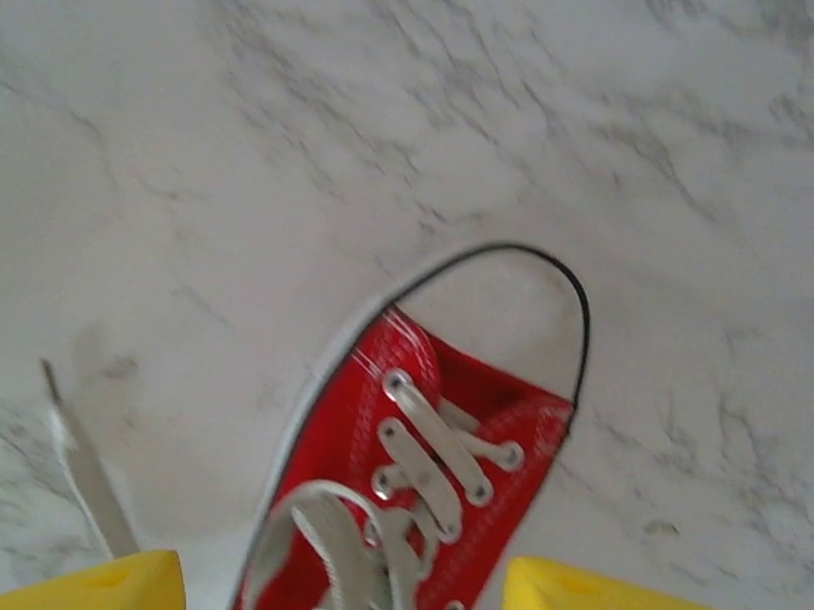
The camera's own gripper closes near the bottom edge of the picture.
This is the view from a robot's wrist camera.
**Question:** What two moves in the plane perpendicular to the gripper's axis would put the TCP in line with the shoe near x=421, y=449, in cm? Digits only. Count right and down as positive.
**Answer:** [2.4, 3.1]

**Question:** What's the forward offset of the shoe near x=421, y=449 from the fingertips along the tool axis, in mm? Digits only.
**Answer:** 86

